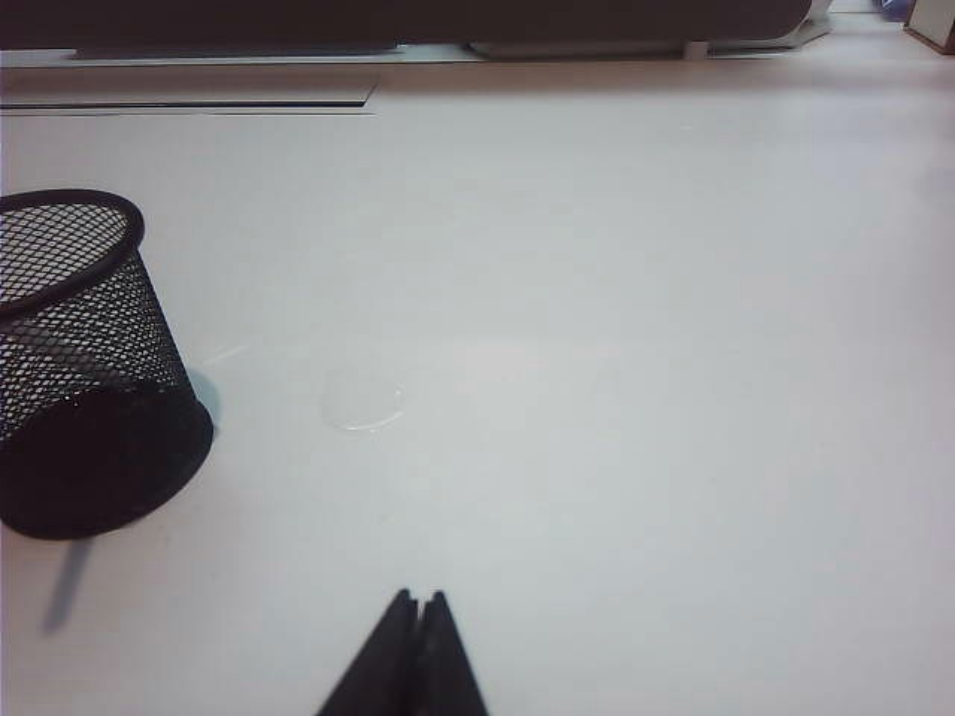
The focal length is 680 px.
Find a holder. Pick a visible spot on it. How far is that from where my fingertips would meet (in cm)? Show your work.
Where the fingertips would meet: pixel (422, 620), depth ≈ 9.6 cm
Holder: pixel (82, 375), depth ≈ 23.3 cm
Forward = object depth - fingertip depth = 23.3 - 9.6 = 13.7 cm
Right of the fingertips ≈ -12.8 cm
Down from the fingertips ≈ -3.1 cm
Straight-line distance = √(forward² + right² + down²) = √(13.7² + (-12.8)² + (-3.1)²) = 19.0 cm
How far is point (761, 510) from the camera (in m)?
0.253
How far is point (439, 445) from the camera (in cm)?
28.3
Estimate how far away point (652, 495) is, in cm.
25.9
